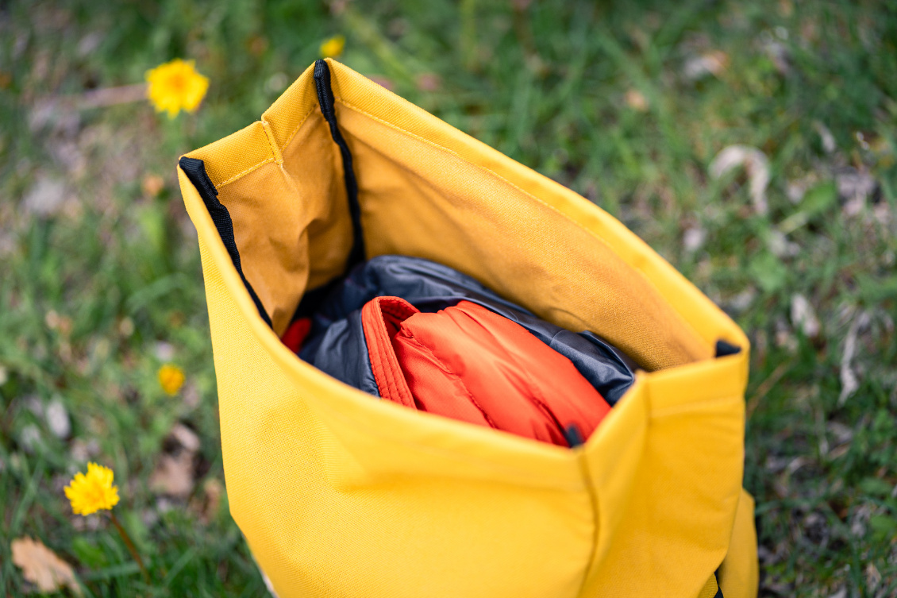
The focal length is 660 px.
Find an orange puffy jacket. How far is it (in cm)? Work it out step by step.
Location: (478, 370)
Edge pixels: (361, 323), (602, 417)
Size in pixels = √((602 − 361)² + (417 − 323)²) = 259 px
Physical size ≈ 15.7 cm
Distance from the camera = focal length × physical size / size in pixels = 660 × 15.7 / 259 = 40.0 cm
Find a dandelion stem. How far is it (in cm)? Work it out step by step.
Location: (130, 545)
Edge pixels: (110, 511), (149, 582)
Size in pixels = √((149 − 110)² + (582 − 511)²) = 81 px
Physical size ≈ 6.1 cm
Distance from the camera = focal length × physical size / size in pixels = 660 × 6.1 / 81 = 49.7 cm
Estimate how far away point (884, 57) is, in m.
0.66
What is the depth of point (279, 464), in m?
0.40
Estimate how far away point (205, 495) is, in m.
0.62
